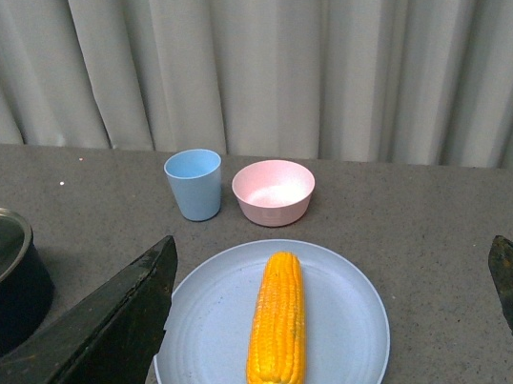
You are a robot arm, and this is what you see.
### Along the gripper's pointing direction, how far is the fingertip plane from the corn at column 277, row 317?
About 153 mm

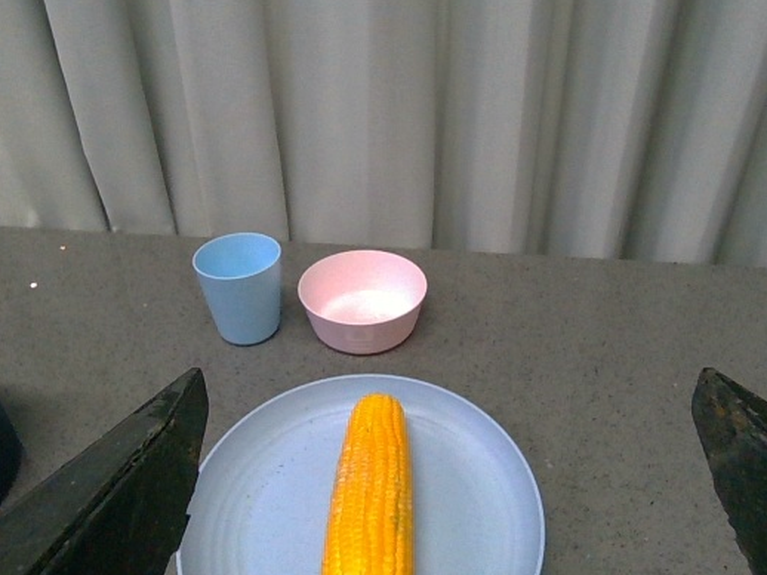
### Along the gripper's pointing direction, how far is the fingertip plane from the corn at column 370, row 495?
About 152 mm

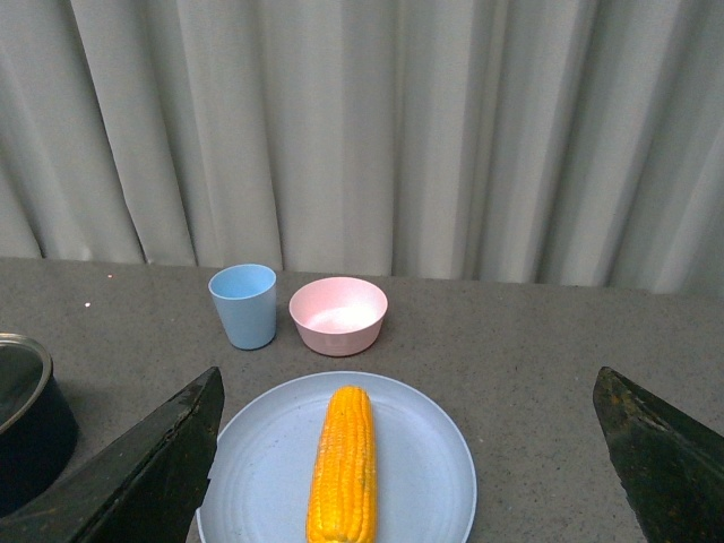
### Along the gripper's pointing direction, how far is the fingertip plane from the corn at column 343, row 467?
About 151 mm

